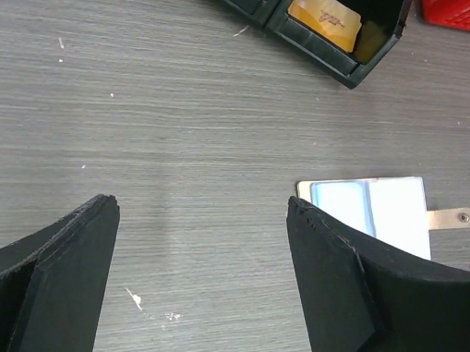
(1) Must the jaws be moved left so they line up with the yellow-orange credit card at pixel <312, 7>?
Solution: nope
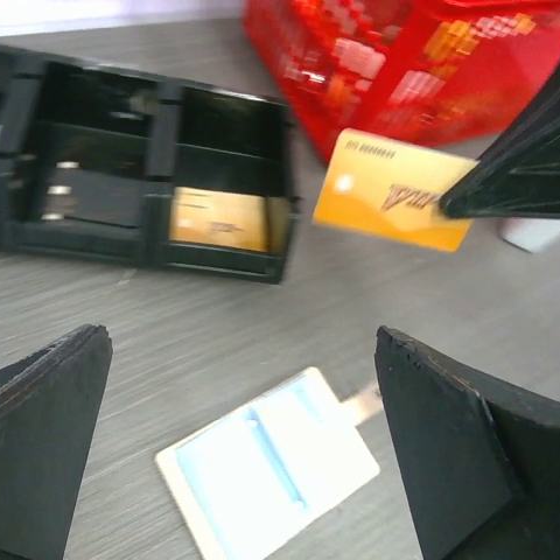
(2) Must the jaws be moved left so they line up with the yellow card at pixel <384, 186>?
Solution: nope
